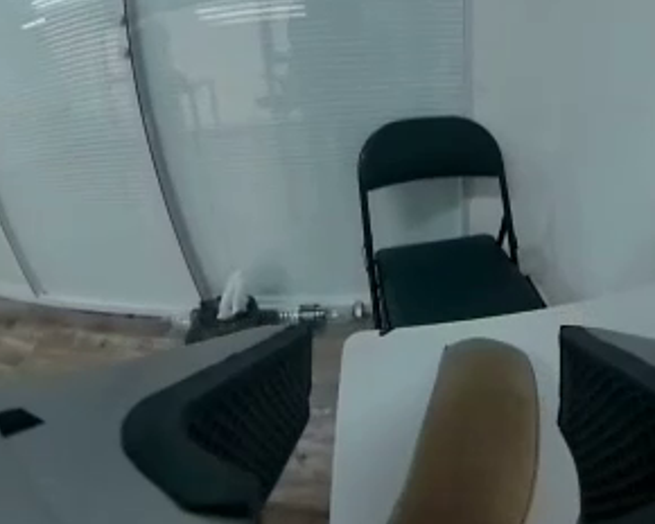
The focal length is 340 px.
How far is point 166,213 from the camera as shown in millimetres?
1365

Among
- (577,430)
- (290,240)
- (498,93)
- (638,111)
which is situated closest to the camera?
(577,430)

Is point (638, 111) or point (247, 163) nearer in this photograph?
point (638, 111)

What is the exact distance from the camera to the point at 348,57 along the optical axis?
0.92 meters

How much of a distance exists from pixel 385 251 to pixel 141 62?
1059 mm

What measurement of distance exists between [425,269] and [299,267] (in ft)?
1.92

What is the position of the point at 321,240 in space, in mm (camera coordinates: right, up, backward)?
(-23, 80, -1337)

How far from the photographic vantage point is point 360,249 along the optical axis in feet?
4.38

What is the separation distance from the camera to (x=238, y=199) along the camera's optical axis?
129.1 centimetres

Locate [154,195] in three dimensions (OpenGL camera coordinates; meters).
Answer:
(-0.677, 0.226, -1.327)

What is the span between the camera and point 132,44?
1.01 m

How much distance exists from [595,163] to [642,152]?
0.730ft

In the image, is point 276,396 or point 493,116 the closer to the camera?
point 276,396

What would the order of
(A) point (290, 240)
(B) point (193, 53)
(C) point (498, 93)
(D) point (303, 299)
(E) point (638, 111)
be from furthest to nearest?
(D) point (303, 299)
(A) point (290, 240)
(B) point (193, 53)
(C) point (498, 93)
(E) point (638, 111)

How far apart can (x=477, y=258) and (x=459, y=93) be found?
1.747 ft

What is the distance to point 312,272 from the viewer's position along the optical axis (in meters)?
1.44

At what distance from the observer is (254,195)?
1269mm

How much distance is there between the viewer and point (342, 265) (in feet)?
4.57

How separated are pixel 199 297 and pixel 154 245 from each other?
29.2 centimetres

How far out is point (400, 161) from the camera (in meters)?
0.96

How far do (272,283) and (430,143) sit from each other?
0.89 m

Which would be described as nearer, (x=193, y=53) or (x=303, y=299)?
(x=193, y=53)

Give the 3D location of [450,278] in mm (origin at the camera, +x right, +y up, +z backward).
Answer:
(344, -59, -949)
